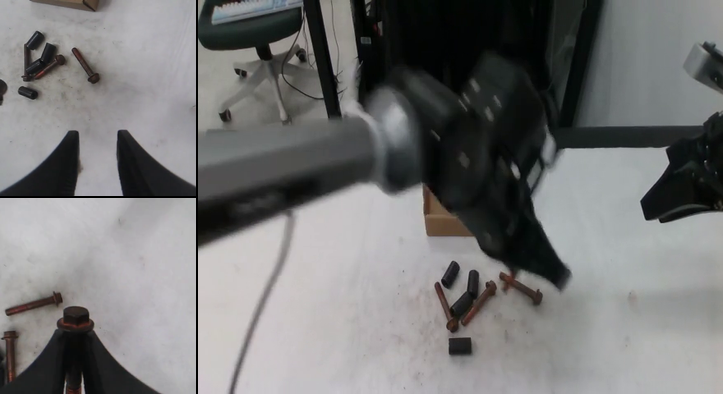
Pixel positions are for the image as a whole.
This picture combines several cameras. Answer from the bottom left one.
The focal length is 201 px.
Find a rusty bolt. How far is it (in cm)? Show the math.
Pixel: (75, 317)
Edge pixels: (59, 319), (90, 319)
Span in pixels = 90 - 59 = 31 px
Real span ~ 1.7 cm
Distance = focal length * real span / span in pixels = 201 * 1.7 / 31 = 11.0 cm
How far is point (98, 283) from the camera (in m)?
0.289
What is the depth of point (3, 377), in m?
0.236
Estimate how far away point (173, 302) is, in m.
0.297
